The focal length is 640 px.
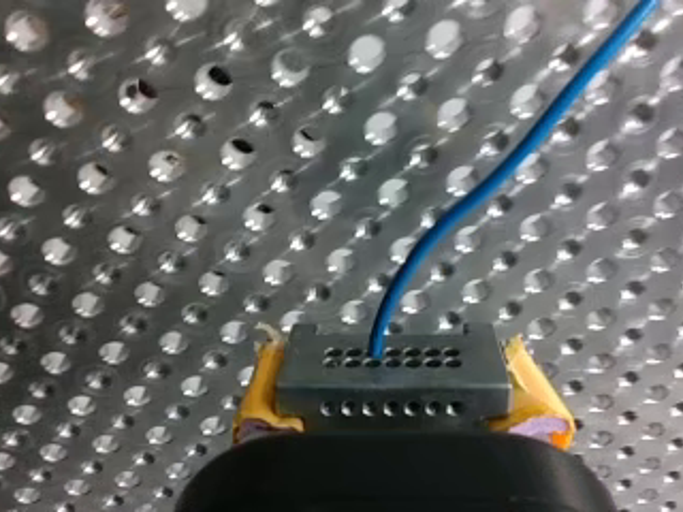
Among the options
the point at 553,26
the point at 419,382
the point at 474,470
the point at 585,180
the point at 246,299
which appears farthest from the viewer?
the point at 246,299

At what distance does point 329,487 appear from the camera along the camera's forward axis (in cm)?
7.7

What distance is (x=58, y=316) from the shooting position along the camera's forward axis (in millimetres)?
212

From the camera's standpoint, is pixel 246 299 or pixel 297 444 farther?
pixel 246 299

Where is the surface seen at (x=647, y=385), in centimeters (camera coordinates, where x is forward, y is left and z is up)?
(23.1, -11.3, -4.8)

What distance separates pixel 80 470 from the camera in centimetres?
25.0

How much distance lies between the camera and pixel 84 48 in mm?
167

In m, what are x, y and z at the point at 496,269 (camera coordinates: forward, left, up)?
(0.204, -0.050, -0.004)

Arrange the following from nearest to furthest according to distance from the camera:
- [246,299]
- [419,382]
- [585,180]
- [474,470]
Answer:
[474,470], [419,382], [585,180], [246,299]

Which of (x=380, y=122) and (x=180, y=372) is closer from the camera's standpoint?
(x=380, y=122)

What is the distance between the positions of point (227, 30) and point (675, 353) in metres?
0.183

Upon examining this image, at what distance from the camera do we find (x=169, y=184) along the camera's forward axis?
187 mm

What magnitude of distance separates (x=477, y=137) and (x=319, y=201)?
0.161 ft

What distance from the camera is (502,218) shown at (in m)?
0.194

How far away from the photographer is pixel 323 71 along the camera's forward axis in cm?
17.0

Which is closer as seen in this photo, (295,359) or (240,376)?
(295,359)

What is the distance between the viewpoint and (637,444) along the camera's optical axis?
0.814 feet

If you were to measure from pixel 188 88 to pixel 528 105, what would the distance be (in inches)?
3.59

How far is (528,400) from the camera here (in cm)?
11.4

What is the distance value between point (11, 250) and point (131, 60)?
72 millimetres

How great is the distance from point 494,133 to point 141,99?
0.313 ft

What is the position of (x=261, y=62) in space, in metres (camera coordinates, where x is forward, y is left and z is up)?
(0.169, 0.020, 0.050)
